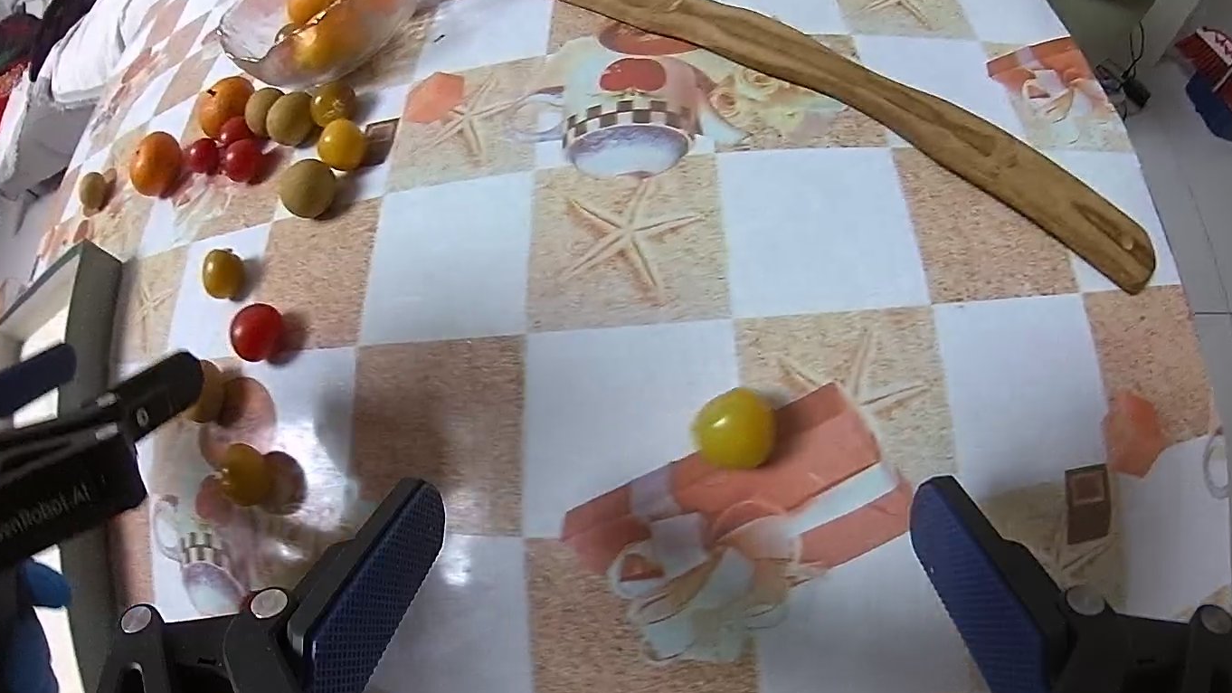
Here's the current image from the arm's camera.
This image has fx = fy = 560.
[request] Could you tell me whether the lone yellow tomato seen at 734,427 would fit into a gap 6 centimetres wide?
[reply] Yes.
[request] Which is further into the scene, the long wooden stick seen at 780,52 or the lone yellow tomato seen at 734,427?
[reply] long wooden stick
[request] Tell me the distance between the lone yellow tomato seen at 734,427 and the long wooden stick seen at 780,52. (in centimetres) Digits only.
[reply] 14.6
